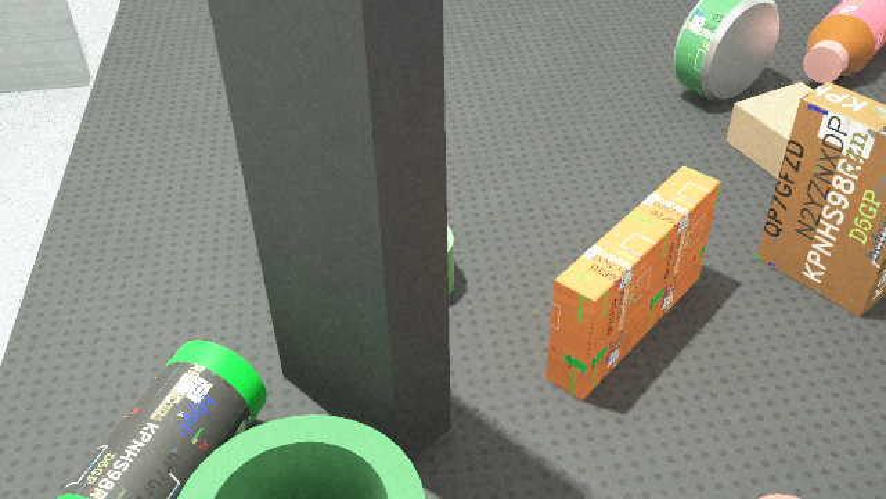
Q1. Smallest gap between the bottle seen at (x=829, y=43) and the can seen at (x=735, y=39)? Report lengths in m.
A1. approx. 0.025 meters

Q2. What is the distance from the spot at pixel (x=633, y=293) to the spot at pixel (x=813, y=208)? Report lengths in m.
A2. approx. 0.130 meters

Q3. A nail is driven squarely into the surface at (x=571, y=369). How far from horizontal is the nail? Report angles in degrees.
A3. approx. 0 degrees

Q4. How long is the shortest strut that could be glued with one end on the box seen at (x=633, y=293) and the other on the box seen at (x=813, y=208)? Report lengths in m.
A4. approx. 0.044 meters

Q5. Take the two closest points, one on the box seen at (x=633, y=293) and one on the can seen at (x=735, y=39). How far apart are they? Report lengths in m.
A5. approx. 0.178 meters

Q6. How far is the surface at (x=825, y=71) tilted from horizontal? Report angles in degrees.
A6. approx. 90 degrees

